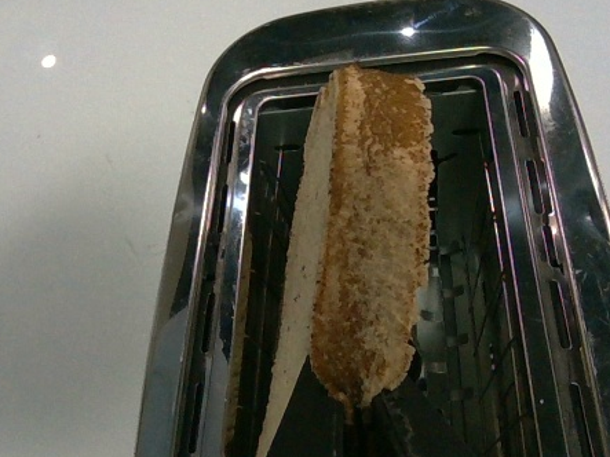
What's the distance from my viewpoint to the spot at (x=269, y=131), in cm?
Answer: Roughly 23.6 cm.
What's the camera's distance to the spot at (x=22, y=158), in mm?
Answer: Roughly 519 mm.
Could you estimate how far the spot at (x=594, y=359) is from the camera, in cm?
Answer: Roughly 15.9 cm.
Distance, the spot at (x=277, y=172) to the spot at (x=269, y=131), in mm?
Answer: Roughly 19 mm.
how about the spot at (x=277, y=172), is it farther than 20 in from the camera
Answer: No.
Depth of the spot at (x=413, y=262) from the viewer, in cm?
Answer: Roughly 8.8 cm.
